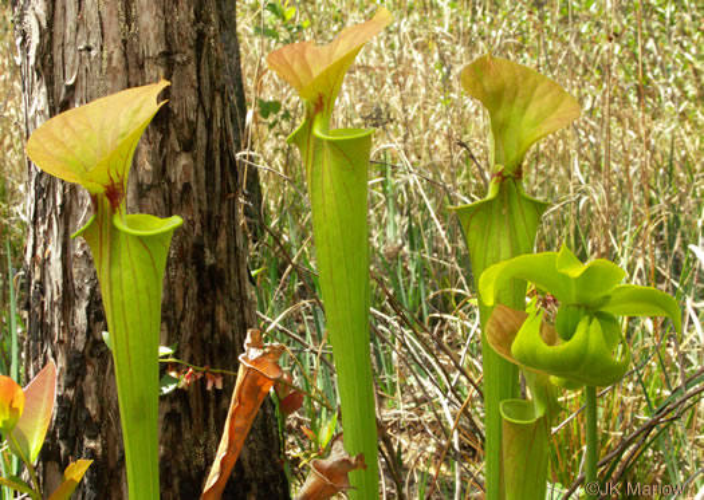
1. Let me know the depth of the green leaf at pixel (346, 278).
About 71.1 cm from the camera.
2. Guess how far the dry brown leaf at pixel (243, 408) is from the lens.
The dry brown leaf at pixel (243, 408) sits about 78.6 cm away.
3. What is the direct line distance between the green leaf at pixel (346, 278) and the pitcher plant tube at pixel (120, 254)?
That's roughly 14.5 cm.
4. In terms of distance from the camera, does the surface at (161, 205) exceed the surface at (145, 394)? (yes/no)
yes
